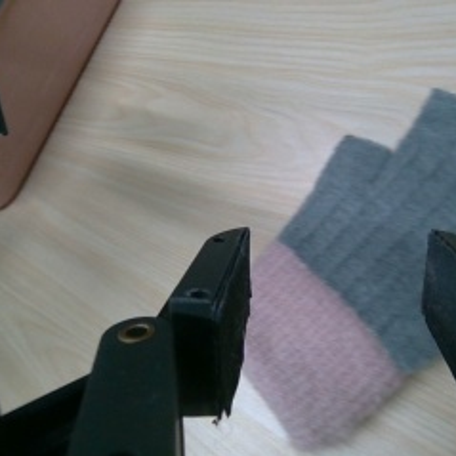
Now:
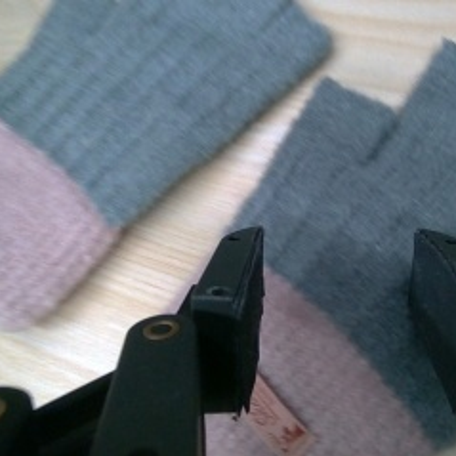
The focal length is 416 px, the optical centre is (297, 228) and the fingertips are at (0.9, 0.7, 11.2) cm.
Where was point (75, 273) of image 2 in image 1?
[366, 411]
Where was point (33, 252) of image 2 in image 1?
[334, 388]
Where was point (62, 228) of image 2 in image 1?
[358, 369]
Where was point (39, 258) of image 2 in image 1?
[339, 394]
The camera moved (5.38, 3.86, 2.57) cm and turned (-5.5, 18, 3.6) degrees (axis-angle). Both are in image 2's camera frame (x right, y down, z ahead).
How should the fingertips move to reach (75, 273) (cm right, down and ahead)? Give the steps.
In image 1: (366, 411)
Lens distortion: small
With the camera's turn undone = (366, 411) rotated by (5.5, -18, -3.6) degrees = (244, 364)
Disparity in x = 244 - 75 = 169 px
Pixels from centre = 244 - 297 = -53 px
Depth = (focal length × move right - pixels from centre × move ahead) / disparity = (416 × 5.38 - (-53) × 2.57) / 169 = (2238.08 - (-136.21)) / 169 = 2374.29 / 169 = 14.0 cm
Right of the camera = (x - centre x) × depth / focal length = (75 - 297) × 14.0 / 416 = -7.5 cm
Down from the camera = (y - centre y) × depth / focal length = (273 - 228) × 14.0 / 416 = 1.5 cm
Offset = (right, down, depth) - fingertips = (-7.5, 1.5, 14.0) - (0.9, 0.7, 11.2) = (-8.4, 0.8, 2.8) cm
Between the fingers? no
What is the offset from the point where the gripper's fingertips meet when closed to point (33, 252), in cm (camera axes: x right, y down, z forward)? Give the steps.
In image 1: (334, 388)
Lens distortion: small
With the camera's turn undone = (334, 388) rotated by (5.5, -18, -3.6) degrees = (211, 347)
Disparity in x = 211 - 33 = 178 px
Pixels from centre = 211 - 297 = -86 px
Depth = (focal length × move right - pixels from centre × move ahead) / disparity = (416 × 5.38 - (-86) × 2.57) / 178 = (2238.08 - (-221.02)) / 178 = 2459.1 / 178 = 13.8 cm
Right of the camera = (x - centre x) × depth / focal length = (33 - 297) × 13.8 / 416 = -8.8 cm
Down from the camera = (y - centre y) × depth / focal length = (252 - 228) × 13.8 / 416 = 0.8 cm
Offset = (right, down, depth) - fingertips = (-8.8, 0.8, 13.8) - (0.9, 0.7, 11.2) = (-9.7, 0.1, 2.6) cm
Between the fingers? no
